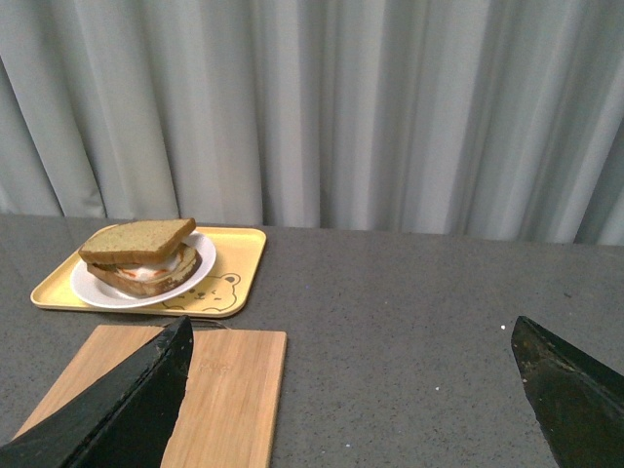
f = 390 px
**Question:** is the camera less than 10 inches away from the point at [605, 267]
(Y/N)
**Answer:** N

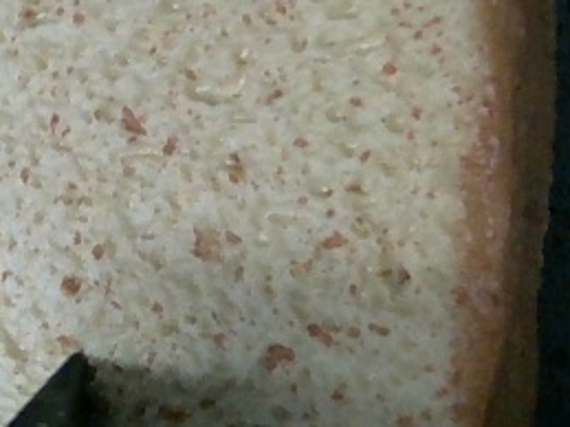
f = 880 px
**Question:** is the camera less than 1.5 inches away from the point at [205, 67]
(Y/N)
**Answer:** N

